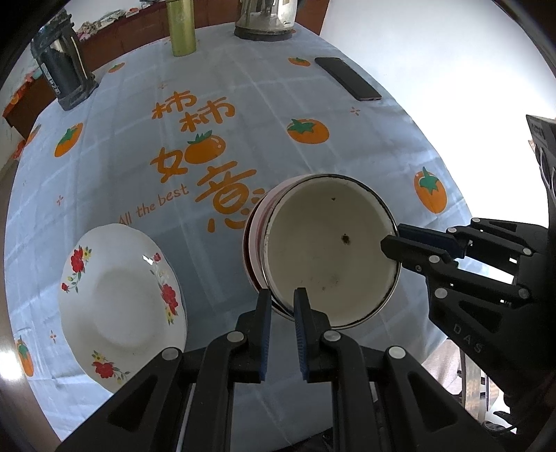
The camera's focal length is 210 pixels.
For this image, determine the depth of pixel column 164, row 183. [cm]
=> 23 centimetres
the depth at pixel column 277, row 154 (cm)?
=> 26 centimetres
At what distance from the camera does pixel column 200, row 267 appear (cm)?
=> 21 centimetres
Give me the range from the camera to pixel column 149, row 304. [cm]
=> 18 centimetres
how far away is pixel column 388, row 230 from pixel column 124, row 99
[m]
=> 0.48 metres
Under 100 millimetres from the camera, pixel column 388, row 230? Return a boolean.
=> false
